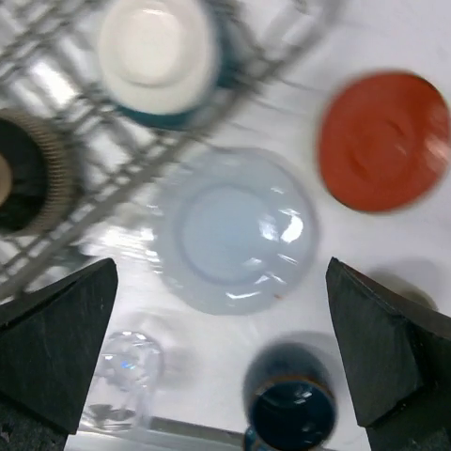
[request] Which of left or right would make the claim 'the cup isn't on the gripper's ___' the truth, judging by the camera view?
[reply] Left.
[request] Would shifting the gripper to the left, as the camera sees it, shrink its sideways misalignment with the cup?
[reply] No.
